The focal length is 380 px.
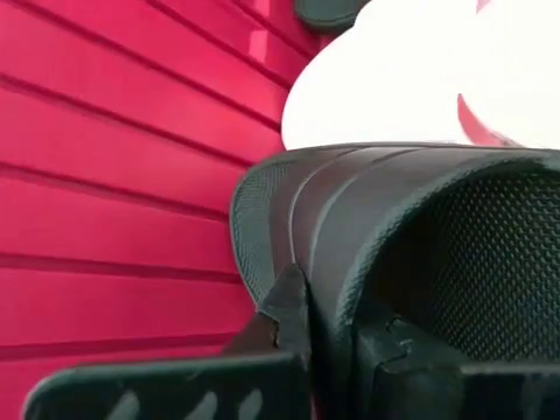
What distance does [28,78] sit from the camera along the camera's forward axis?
0.140 m

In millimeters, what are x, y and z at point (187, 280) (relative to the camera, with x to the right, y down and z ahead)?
(-45, 34, 183)

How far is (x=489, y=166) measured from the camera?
0.247ft

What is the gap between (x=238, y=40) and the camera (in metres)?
0.220

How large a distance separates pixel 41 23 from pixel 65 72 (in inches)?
0.74

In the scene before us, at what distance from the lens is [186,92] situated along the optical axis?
19.1cm

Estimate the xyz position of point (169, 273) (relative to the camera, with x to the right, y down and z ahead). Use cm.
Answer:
(-5.2, 3.0, 17.7)

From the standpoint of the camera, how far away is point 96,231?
15.4 centimetres

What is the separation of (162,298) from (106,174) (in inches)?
2.37

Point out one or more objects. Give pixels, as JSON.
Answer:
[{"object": "pink slide", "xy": [408, 82]}, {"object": "dotted footbed", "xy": [513, 257]}]

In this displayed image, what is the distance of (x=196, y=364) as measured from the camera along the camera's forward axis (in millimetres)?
35

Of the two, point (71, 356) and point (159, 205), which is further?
point (159, 205)

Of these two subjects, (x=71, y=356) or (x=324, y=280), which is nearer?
(x=324, y=280)

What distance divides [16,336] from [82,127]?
8.2cm

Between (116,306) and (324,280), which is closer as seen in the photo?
(324,280)

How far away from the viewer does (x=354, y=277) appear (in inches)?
2.85

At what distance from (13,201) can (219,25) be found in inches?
5.48

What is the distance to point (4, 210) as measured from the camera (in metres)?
0.132
